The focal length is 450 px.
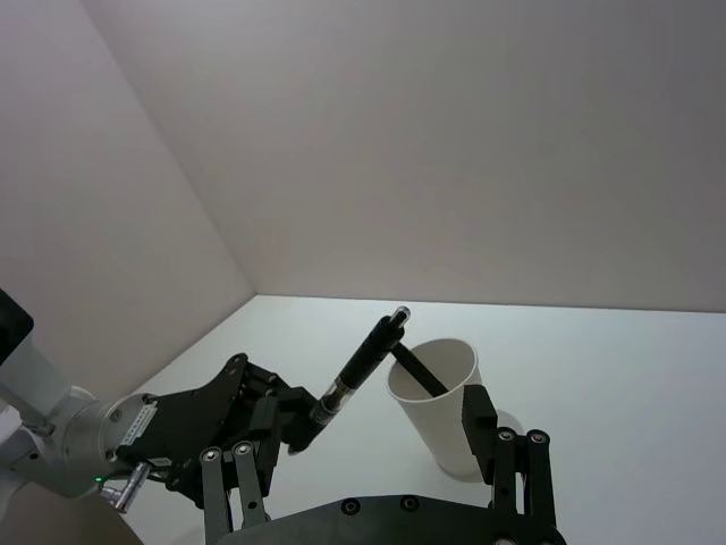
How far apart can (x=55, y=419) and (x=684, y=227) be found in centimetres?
58.0

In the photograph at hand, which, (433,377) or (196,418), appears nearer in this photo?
(196,418)

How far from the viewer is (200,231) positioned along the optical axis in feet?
3.317

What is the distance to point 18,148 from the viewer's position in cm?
78.4

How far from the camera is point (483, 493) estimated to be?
1.362 feet

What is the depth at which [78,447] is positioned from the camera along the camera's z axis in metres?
0.305

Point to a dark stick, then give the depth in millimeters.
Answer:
(416, 374), 432 millimeters

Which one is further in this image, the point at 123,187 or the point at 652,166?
the point at 123,187

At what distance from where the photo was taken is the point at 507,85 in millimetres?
474

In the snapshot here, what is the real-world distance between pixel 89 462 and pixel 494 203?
19.43 inches

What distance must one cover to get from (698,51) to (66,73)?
3.192 feet

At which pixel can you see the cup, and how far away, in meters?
(437, 403), 0.380 meters

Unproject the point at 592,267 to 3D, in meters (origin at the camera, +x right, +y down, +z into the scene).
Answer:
(0.281, -0.007, 0.536)

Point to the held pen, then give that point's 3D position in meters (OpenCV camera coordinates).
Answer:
(356,376), at (-0.001, 0.046, 0.201)

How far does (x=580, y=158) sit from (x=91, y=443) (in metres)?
0.509

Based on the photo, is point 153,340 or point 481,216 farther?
point 153,340

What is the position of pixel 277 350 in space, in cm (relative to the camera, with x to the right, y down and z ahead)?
(-15.1, 14.1, 82.0)

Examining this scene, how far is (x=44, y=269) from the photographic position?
0.811 m

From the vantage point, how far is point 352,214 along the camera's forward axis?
0.736 meters

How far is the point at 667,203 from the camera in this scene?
1.462 feet
